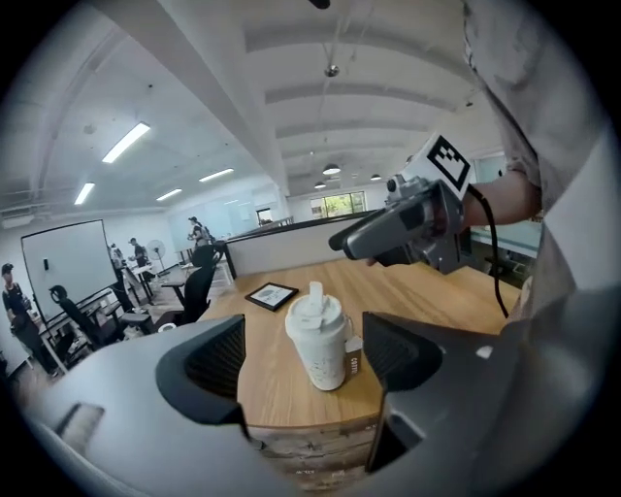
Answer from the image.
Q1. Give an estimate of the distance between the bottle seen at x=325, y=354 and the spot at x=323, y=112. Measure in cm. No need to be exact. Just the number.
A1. 479

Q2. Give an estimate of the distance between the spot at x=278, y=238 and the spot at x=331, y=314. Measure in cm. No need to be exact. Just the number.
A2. 78

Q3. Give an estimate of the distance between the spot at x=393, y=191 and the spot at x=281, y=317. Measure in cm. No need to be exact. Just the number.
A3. 49

